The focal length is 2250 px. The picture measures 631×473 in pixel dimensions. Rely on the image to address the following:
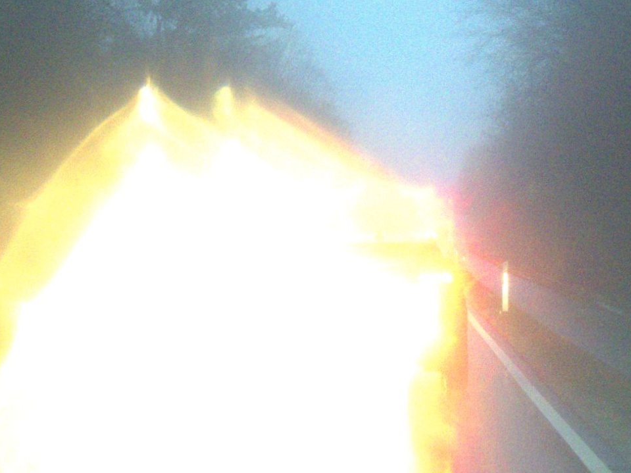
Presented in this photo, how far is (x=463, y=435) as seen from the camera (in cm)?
2102

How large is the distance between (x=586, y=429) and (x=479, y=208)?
4.12 metres

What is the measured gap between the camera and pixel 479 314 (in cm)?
2100

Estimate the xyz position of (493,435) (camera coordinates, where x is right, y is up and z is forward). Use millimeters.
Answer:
(1664, -1845, 20967)

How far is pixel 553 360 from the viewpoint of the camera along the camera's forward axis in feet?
68.4

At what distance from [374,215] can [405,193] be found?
14.1 inches

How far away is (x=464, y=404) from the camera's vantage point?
826 inches

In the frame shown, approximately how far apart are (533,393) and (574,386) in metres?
3.18

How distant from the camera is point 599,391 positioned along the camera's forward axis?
827 inches

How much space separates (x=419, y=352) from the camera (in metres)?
21.0

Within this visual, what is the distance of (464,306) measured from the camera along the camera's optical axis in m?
21.0

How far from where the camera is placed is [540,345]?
21.0 metres

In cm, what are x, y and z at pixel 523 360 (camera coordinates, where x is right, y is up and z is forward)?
(194, -115, 2098)

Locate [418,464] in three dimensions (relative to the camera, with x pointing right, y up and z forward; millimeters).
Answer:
(966, -2117, 21001)

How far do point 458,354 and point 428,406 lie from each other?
0.56 m

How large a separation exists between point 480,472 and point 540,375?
1.06 metres

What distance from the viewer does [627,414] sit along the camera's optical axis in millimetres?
19702

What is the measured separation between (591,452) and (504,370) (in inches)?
181
